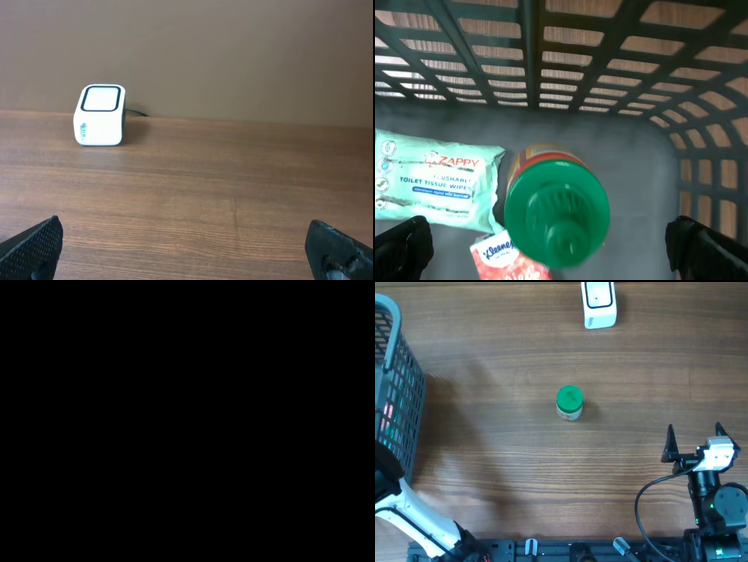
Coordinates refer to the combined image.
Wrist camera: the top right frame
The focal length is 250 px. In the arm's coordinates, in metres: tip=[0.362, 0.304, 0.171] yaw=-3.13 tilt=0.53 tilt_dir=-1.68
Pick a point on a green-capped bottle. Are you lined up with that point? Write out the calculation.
Green-capped bottle: at (556, 211)
Going straight down, the gripper lands at: (550, 230)
Gap right in the picture ~ 0.001 m
Gap up in the picture ~ 0.010 m
Picture right, in the arm's axes = (cos(yaw), sin(yaw)) = (cos(-3.13), sin(-3.13)) = (-1.000, -0.012)
Picture up, in the arm's axes = (-sin(yaw), cos(yaw)) = (0.012, -1.000)
Move = gap right * picture right + gap up * picture up = 0.001 * (-1.000, -0.012) + 0.010 * (0.012, -1.000) = (-0.001, -0.010) m
Target = tip + move = (0.362, 0.304) + (-0.001, -0.010) = (0.361, 0.294) m
Distance to move = sqrt((-0.001)**2 + (-0.010)**2) = 0.010 m
Lined up (within 0.02 m)? 0.010 < 0.02, so yes
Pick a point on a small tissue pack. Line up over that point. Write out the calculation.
Small tissue pack: at (507, 263)
Going straight down, the gripper lands at: (550, 230)
Gap right in the picture ~ -0.029 m
Gap up in the picture ~ -0.064 m
Picture right, in the arm's axes = (cos(yaw), sin(yaw)) = (cos(-3.13), sin(-3.13)) = (-1.000, -0.012)
Picture up, in the arm's axes = (-sin(yaw), cos(yaw)) = (0.012, -1.000)
Move = gap right * picture right + gap up * picture up = -0.029 * (-1.000, -0.012) + (-0.064) * (0.012, -1.000) = (0.028, 0.064) m
Target = tip + move = (0.362, 0.304) + (0.028, 0.064) = (0.390, 0.368) m
Distance to move = sqrt(0.028**2 + 0.064**2) = 0.070 m
Already lined up (within 0.02 m)? 0.070 >= 0.02, so no
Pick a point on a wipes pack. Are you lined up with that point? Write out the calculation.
Wipes pack: at (428, 182)
Going straight down, the gripper lands at: (550, 230)
Gap right in the picture ~ -0.095 m
Gap up in the picture ~ 0.004 m
Picture right, in the arm's axes = (cos(yaw), sin(yaw)) = (cos(-3.13), sin(-3.13)) = (-1.000, -0.012)
Picture up, in the arm's axes = (-sin(yaw), cos(yaw)) = (0.012, -1.000)
Move = gap right * picture right + gap up * picture up = -0.095 * (-1.000, -0.012) + 0.004 * (0.012, -1.000) = (0.095, -0.003) m
Target = tip + move = (0.362, 0.304) + (0.095, -0.003) = (0.457, 0.301) m
Distance to move = sqrt(0.095**2 + (-0.003)**2) = 0.095 m
Lined up (within 0.02 m)? 0.095 >= 0.02, so no
